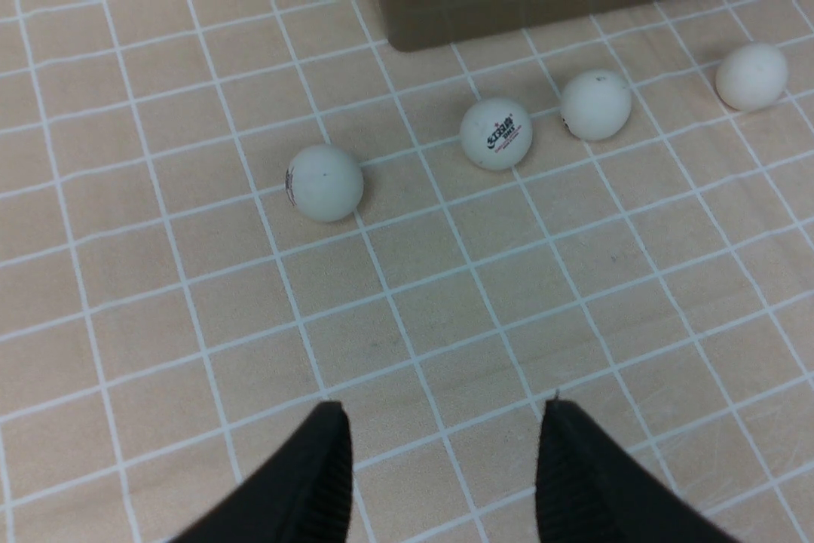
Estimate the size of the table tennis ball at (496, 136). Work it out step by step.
Physical size ≈ 3.8 cm
Edge pixels: (496, 98), (496, 170)
Size in pixels = 170 - 98 = 72 px
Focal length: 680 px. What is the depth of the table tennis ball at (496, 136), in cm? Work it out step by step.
Distance from the camera = focal length * physical size / size in pixels = 680 * 3.8 / 72 = 35.9 cm
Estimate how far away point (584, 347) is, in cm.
35.5
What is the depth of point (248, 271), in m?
0.355
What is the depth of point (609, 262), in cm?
37.6
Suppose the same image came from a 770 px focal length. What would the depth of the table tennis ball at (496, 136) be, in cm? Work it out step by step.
Distance from the camera = focal length * physical size / size in pixels = 770 * 3.8 / 72 = 40.6 cm
